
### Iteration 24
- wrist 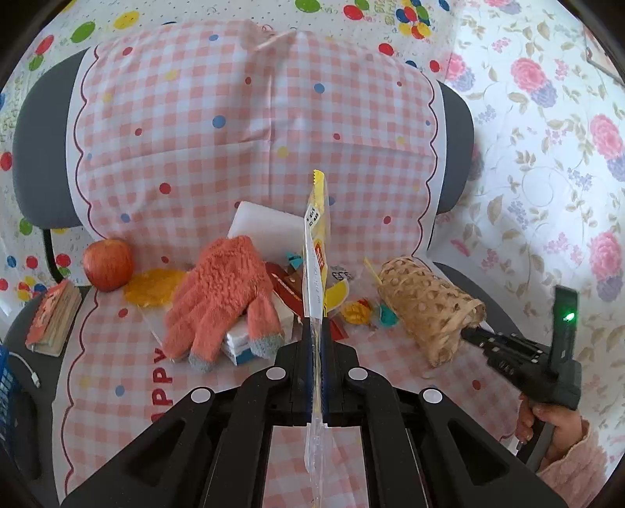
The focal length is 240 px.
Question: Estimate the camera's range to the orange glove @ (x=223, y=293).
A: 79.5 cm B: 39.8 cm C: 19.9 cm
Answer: C

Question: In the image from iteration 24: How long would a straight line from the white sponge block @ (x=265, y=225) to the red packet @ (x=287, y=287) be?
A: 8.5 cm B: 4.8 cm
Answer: A


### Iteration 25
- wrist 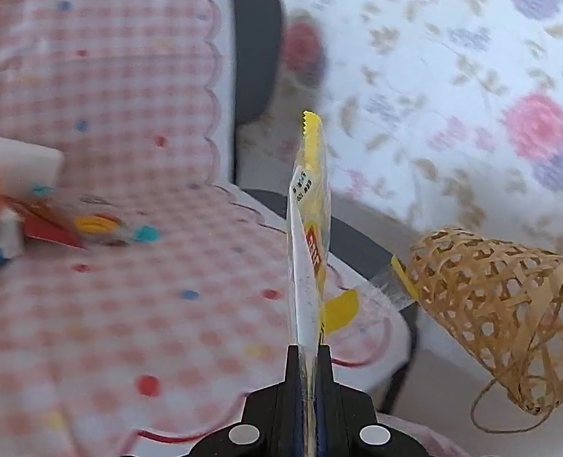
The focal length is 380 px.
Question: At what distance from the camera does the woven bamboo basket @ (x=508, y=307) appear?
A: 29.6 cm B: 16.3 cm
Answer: B

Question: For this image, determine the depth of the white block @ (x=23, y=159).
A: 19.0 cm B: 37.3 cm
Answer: B

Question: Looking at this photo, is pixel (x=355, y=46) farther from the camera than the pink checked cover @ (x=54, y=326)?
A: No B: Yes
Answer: B


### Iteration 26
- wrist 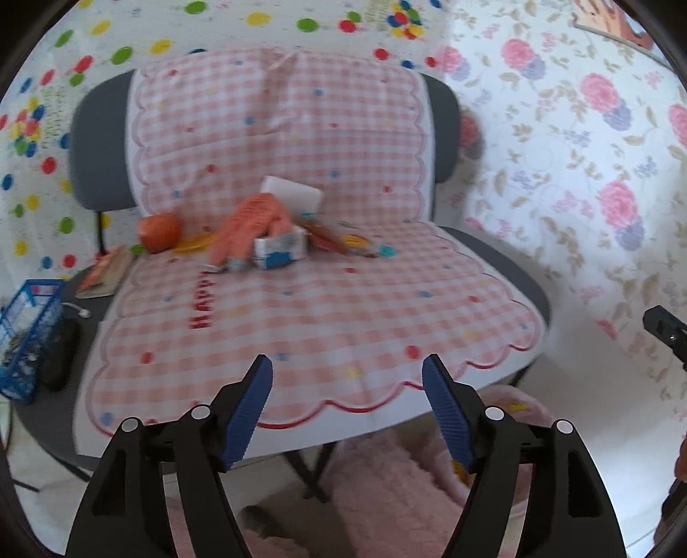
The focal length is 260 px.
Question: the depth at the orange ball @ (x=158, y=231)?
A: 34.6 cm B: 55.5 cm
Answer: A

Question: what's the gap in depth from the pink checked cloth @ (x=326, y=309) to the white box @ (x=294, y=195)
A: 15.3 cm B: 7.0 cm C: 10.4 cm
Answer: A

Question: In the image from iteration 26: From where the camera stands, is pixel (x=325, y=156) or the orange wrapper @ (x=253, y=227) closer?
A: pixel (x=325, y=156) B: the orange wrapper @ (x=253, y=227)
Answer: B

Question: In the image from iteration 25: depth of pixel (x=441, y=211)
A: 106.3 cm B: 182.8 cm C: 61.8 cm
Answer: C

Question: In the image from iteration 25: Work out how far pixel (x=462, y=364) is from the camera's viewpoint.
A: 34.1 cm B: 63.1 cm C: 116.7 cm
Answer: B

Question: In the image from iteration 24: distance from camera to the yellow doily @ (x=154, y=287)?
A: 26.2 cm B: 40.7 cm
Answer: A

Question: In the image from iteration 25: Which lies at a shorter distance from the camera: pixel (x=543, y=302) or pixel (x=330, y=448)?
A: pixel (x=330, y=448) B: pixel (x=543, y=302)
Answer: A

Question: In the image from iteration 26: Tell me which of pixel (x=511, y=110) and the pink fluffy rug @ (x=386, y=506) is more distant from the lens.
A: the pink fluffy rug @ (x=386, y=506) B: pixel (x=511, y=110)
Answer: B

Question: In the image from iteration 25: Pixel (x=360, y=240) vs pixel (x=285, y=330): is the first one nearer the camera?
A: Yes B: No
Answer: B

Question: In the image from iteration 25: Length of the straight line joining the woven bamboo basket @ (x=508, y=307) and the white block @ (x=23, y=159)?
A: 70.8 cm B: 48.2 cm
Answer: B

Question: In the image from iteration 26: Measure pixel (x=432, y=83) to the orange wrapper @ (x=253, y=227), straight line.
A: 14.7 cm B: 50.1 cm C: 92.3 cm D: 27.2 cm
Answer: B

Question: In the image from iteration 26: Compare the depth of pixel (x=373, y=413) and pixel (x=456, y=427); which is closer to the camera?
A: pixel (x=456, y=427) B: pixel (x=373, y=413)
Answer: A

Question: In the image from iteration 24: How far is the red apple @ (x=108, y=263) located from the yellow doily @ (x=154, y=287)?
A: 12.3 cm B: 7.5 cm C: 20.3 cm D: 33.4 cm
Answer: B

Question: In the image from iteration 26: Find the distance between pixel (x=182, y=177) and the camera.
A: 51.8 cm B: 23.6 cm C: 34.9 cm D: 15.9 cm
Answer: C

